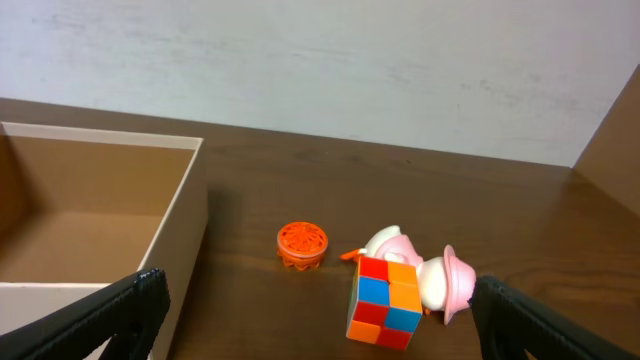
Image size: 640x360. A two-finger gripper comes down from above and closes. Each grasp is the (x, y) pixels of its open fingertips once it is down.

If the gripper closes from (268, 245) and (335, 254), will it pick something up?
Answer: Yes

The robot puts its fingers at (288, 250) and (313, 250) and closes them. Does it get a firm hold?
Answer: No

